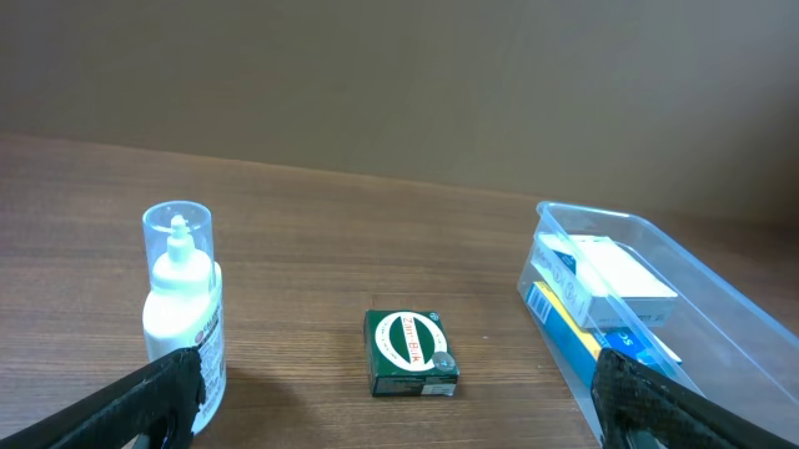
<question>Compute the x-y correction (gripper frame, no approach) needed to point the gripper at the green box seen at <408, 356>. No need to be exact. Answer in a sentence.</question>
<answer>To line the gripper up with the green box seen at <408, 356> in its own frame, it should move 1cm to the right and 14cm down.</answer>
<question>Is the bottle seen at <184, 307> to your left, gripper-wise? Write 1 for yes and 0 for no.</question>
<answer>1</answer>
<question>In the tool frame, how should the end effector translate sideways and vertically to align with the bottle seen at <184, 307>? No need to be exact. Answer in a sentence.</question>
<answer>The alignment correction needed for the bottle seen at <184, 307> in the end effector's frame is 11cm to the left and 5cm down.</answer>
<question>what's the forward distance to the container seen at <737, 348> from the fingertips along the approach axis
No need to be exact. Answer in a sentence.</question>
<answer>For the fingertips to be even with the container seen at <737, 348>, the arm must advance 17cm.</answer>
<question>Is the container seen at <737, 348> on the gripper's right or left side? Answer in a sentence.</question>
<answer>The container seen at <737, 348> lies to the gripper's right.</answer>
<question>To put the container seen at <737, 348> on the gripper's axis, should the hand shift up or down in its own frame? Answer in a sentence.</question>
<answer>For pointing at the container seen at <737, 348>, the required vertical shift in the gripper's own frame is down.</answer>
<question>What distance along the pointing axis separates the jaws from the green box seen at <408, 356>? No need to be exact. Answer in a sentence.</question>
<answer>Along the tool axis, the green box seen at <408, 356> sits beyond the tool tip by 15cm.</answer>
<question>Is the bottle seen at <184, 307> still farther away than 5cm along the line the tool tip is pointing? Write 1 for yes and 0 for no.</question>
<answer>1</answer>
